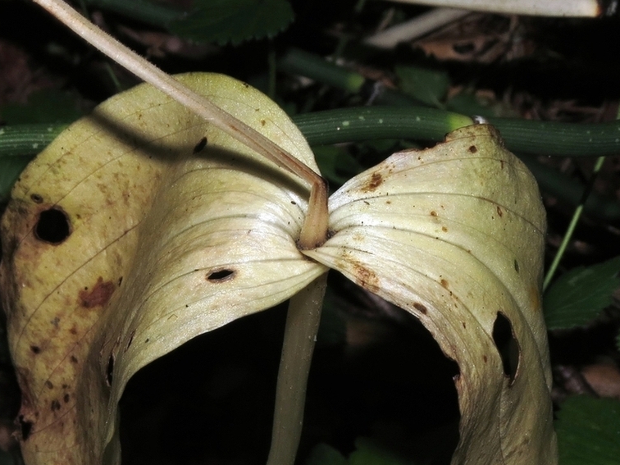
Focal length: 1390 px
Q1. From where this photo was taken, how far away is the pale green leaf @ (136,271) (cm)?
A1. 26 cm

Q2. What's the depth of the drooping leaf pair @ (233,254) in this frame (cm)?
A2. 24 cm

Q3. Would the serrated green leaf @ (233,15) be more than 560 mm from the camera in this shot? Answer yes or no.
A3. No

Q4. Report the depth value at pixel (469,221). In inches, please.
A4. 10 in

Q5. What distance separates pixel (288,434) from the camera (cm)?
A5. 27 cm

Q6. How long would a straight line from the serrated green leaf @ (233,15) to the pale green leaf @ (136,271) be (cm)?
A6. 14 cm

